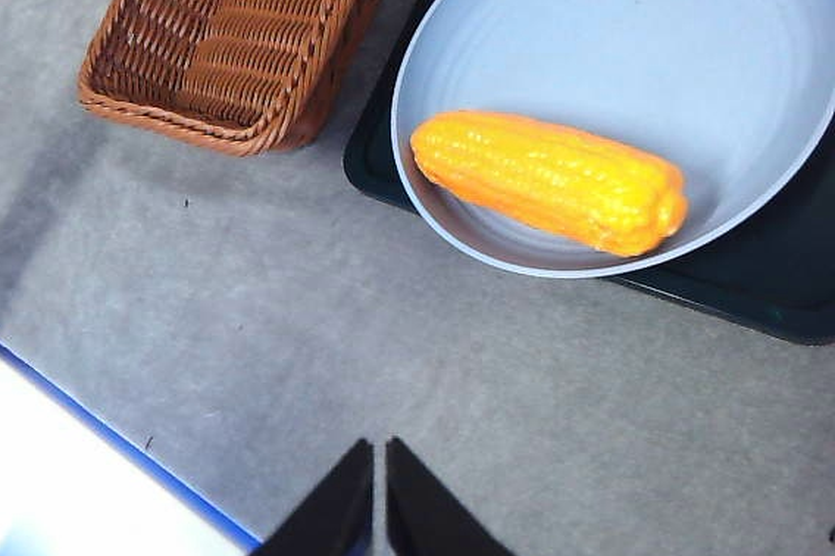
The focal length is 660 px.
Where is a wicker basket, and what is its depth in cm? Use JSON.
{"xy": [241, 50], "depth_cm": 46.1}
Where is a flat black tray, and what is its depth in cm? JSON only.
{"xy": [763, 293], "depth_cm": 27.0}
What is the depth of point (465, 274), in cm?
34.1
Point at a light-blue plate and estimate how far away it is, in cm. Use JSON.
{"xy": [600, 36], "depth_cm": 33.5}
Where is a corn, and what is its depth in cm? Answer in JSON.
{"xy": [547, 181], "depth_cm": 28.2}
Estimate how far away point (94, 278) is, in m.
0.476
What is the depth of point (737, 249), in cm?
28.0
